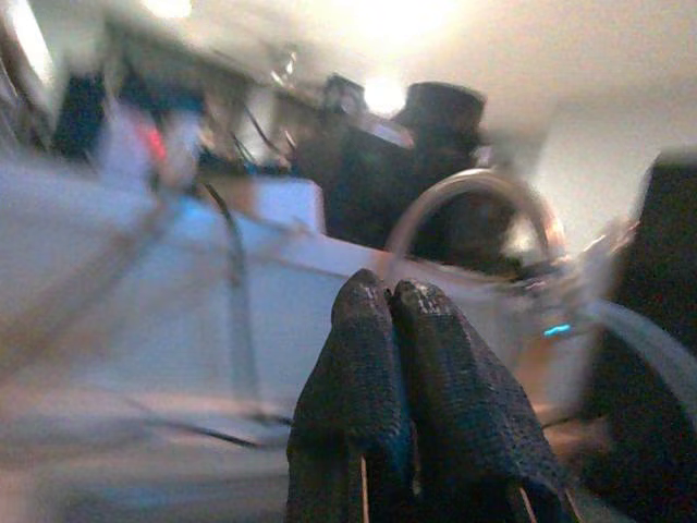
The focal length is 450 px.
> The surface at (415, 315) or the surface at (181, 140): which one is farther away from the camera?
The surface at (181, 140)
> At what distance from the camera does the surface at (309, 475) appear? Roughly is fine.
Around 6 centimetres
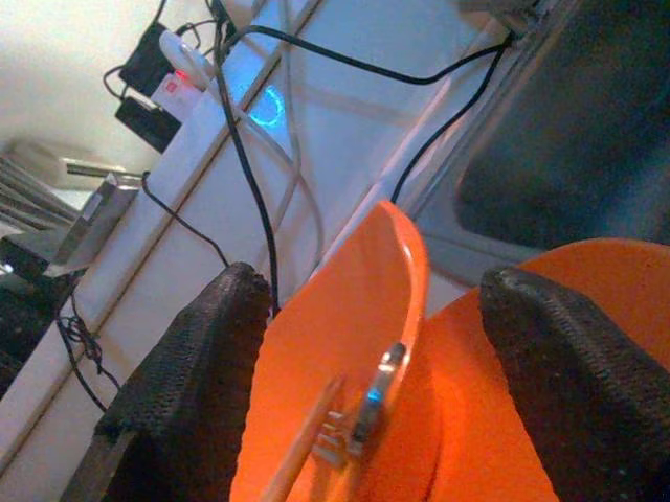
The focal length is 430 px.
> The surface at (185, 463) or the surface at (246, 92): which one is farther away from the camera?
The surface at (246, 92)
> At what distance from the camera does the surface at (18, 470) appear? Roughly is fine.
Around 49 centimetres
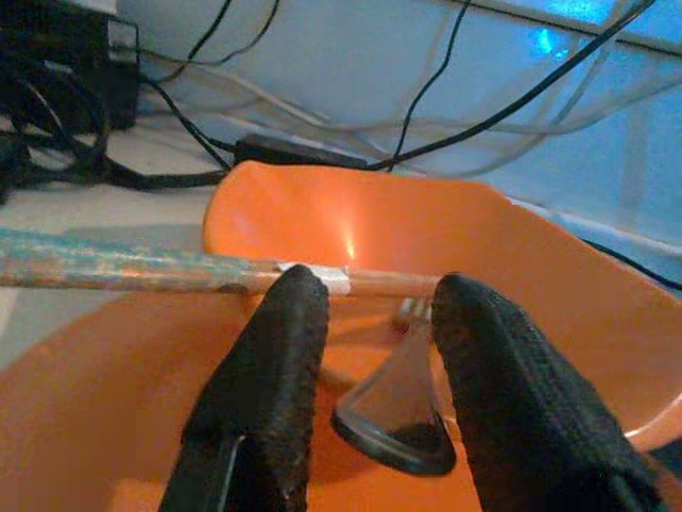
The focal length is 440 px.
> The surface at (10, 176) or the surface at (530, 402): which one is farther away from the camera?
The surface at (10, 176)
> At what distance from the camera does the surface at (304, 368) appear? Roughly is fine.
Around 7 centimetres
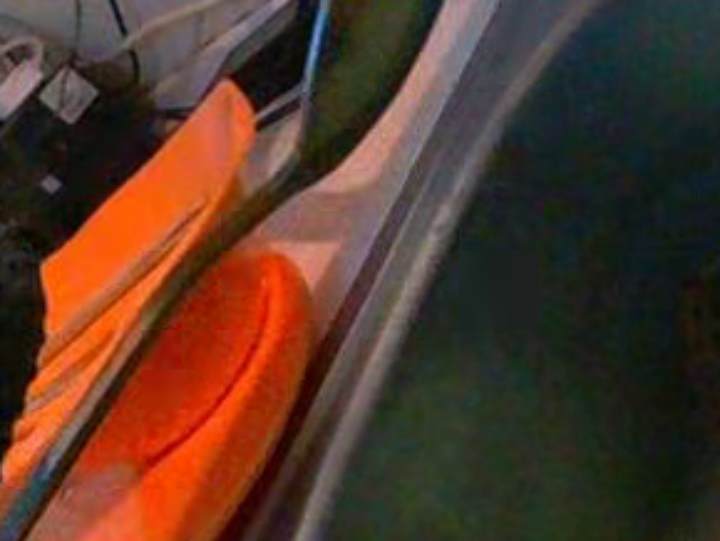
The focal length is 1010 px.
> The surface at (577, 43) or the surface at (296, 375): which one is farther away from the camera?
The surface at (577, 43)
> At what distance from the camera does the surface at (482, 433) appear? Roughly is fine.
Around 33 centimetres
